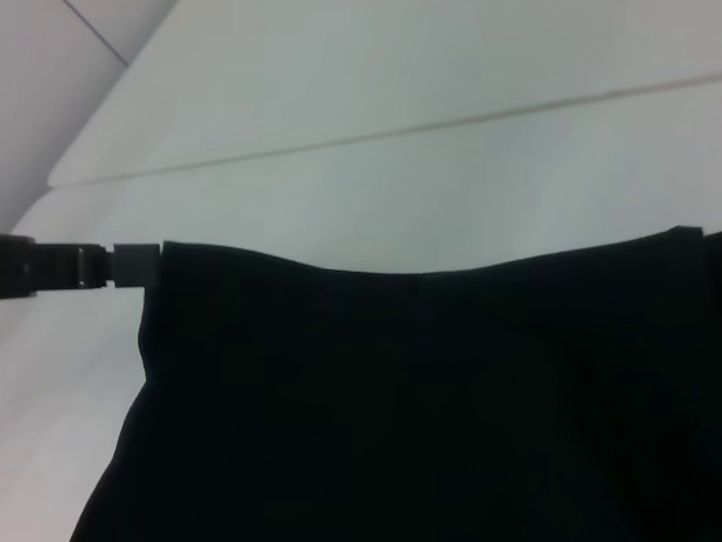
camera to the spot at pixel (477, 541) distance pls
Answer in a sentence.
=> Its depth is about 0.279 metres.
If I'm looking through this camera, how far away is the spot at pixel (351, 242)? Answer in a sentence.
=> The depth is 0.440 metres.
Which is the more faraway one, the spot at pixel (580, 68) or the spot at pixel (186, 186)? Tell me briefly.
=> The spot at pixel (186, 186).
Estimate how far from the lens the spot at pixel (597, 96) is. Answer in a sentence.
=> I'd estimate 0.400 metres.
